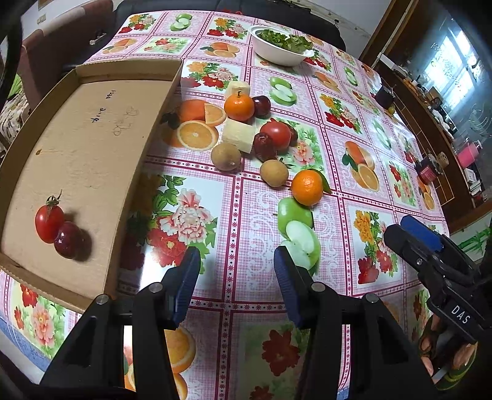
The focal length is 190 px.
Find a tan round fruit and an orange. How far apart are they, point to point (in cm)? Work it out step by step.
Tan round fruit: pixel (274, 171), depth ≈ 17.4 cm
Orange: pixel (306, 186), depth ≈ 16.6 cm
Gap across the image ≈ 3.3 cm
Depth gap = 17.4 - 16.6 = 0.8 cm
Total distance = sqrt(gap across the image^2 + depth gap^2) = sqrt(3.3^2 + 0.8^2) = 3.4 cm
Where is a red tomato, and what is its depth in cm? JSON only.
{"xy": [277, 131], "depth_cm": 18.9}
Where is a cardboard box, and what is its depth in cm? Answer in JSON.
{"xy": [84, 141], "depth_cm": 15.9}
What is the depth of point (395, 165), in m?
0.27
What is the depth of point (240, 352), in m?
0.12
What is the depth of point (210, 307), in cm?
13.0
